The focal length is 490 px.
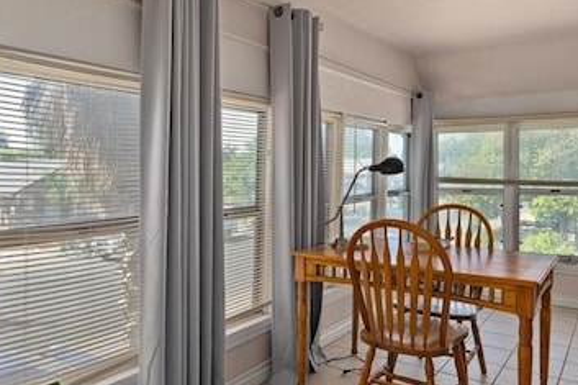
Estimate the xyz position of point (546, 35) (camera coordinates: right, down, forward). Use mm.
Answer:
(2168, -1329, 3951)

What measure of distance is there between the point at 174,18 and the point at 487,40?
10.1 ft

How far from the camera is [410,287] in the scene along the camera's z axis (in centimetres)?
227

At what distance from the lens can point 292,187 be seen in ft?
9.46

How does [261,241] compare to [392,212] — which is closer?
[261,241]

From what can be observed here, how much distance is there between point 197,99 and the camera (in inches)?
86.9

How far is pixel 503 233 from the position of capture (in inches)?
191

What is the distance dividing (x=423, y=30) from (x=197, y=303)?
2.85 metres

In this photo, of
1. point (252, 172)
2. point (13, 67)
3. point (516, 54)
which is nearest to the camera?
point (13, 67)

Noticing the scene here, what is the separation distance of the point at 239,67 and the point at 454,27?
2.01 m

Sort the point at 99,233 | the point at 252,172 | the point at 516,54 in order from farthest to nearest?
1. the point at 516,54
2. the point at 252,172
3. the point at 99,233

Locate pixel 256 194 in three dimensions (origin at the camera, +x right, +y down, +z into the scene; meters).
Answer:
(-0.20, 0.00, 2.98)

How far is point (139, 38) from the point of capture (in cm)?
214

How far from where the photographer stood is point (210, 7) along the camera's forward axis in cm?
228

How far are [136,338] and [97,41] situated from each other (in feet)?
4.37

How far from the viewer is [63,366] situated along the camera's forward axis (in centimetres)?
203

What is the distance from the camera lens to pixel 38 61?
184cm

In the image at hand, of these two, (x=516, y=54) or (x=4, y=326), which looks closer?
(x=4, y=326)

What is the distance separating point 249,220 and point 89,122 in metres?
1.18

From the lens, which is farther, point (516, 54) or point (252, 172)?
point (516, 54)

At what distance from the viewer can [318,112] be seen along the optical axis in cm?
306

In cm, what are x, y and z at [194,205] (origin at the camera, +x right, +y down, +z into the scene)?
(-43, 5, 222)

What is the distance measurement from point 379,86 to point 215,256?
2433 mm
